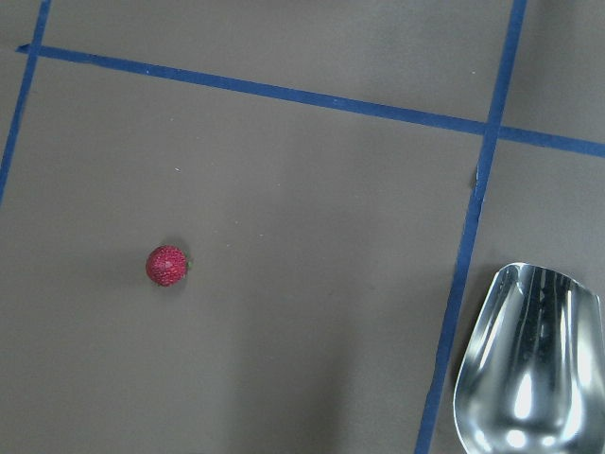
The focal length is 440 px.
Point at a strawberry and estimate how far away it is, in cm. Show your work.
Position in the image: (166, 267)
Edge pixels: (152, 280), (181, 251)
Span in the image = sqrt((181 - 152)**2 + (280 - 251)**2) = 41 px
Physical span ~ 3.1 cm
Distance = focal length * physical span / span in the image = 440 * 3.1 / 41 = 33.3 cm
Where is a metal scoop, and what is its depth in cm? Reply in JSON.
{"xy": [530, 392], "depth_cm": 30.4}
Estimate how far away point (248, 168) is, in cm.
35.7
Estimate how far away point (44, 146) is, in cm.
38.3
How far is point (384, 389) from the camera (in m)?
0.333
